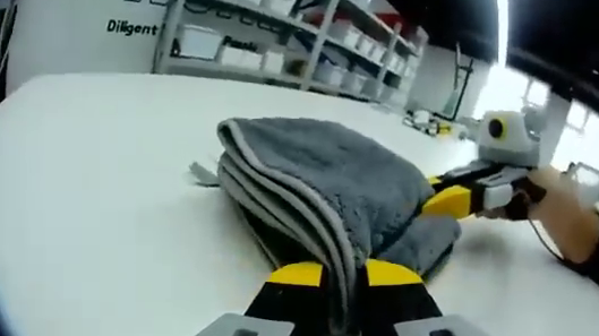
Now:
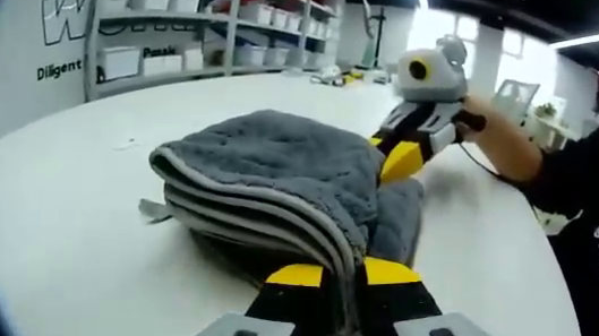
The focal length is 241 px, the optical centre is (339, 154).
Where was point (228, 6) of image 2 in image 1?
[319, 19]
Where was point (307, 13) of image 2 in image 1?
[392, 45]
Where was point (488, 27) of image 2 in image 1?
[557, 96]
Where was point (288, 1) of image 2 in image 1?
[375, 29]
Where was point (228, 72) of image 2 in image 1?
[304, 86]
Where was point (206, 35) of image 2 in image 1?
[290, 42]
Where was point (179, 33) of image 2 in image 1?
[263, 32]
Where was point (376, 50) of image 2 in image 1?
[458, 101]
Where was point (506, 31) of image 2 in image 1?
[573, 103]
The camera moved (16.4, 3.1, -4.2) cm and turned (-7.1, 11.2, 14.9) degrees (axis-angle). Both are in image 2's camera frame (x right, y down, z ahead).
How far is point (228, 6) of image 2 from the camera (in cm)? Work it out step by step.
Same point in image 1: (319, 19)
Lens distortion: too large to triangulate
Estimated depth ≈ 253.3 cm
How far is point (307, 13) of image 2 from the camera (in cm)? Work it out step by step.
Same point in image 1: (392, 45)
Lens distortion: too large to triangulate
Estimated depth ≈ 323.2 cm
